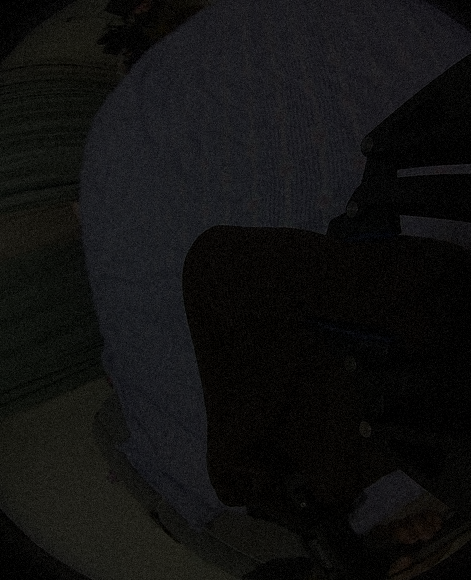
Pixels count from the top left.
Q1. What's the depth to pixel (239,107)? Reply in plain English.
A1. Depth: 25.4 cm.

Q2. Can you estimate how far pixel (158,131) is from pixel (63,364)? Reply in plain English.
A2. Best guess: 199.3 cm.

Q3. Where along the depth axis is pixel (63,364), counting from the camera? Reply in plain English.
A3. It's 135.8 cm away.

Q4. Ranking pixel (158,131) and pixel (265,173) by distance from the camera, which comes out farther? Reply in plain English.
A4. That would be pixel (158,131).

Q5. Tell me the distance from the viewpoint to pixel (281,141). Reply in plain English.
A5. About 23.7 cm.

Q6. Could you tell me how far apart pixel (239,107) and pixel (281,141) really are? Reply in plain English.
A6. Straight line: 10.3 cm.

